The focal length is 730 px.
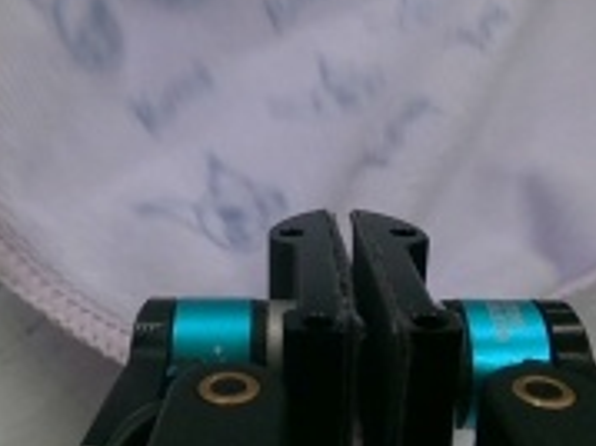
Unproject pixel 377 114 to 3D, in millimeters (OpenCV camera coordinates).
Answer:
(20, -27, 183)

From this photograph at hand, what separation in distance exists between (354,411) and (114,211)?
0.074 m

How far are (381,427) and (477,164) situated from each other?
0.377 feet

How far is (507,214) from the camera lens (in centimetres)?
17.7

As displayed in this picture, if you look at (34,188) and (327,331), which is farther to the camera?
(34,188)

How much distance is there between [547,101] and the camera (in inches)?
8.39

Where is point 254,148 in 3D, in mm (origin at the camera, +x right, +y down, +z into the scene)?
(-10, -17, 168)

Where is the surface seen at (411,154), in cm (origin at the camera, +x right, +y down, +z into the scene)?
(2.7, -1.6, 17.5)

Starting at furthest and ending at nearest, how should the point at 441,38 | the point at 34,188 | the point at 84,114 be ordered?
the point at 441,38 > the point at 84,114 > the point at 34,188

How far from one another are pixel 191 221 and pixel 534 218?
0.086 m

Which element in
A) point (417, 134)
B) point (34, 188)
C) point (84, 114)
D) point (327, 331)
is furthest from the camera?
point (417, 134)

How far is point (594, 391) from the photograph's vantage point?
0.235ft

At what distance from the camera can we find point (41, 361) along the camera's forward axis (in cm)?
12.7

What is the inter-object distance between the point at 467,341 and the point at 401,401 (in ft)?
0.035

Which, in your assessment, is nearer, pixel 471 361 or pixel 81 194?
pixel 471 361

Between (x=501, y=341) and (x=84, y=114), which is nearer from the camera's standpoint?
(x=501, y=341)

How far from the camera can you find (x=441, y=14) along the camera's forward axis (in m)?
0.213

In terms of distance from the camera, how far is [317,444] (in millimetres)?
80

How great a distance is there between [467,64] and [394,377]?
5.69 inches

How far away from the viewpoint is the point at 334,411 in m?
0.079

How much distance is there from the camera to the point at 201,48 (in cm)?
17.8

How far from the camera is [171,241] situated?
14.2 cm

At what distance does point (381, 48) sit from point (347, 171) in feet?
0.150
